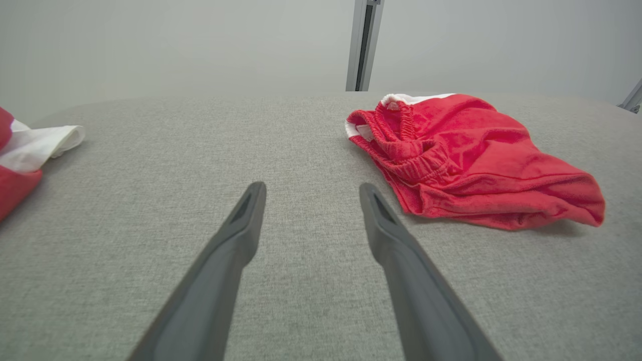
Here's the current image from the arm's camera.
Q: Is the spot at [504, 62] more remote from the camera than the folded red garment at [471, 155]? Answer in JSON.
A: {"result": true}
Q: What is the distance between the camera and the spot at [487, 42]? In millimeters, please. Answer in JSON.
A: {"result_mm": 670}
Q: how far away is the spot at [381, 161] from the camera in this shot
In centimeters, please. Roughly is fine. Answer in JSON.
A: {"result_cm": 20}
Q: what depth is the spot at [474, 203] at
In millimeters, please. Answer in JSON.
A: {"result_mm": 172}
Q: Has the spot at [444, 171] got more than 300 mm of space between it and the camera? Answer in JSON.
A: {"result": false}
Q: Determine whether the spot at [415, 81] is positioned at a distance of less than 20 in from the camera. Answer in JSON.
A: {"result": false}
